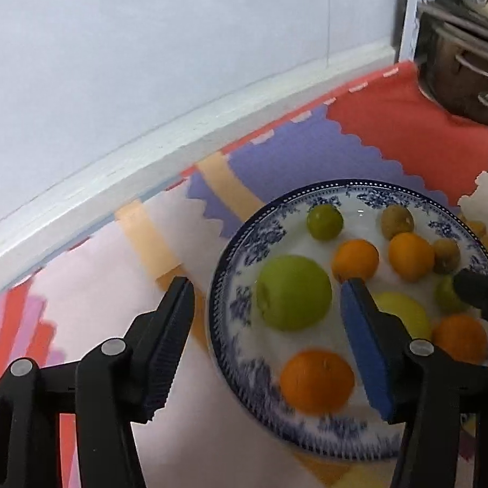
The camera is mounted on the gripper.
If you cut the picture in two and binned the half without the green tomato at pixel column 323, row 220, which half, left or right, did you bin?
=> left
Suppose the green tomato at pixel column 323, row 220 gets bumped leftward in the photo. Does that move it toward the centre?
=> yes
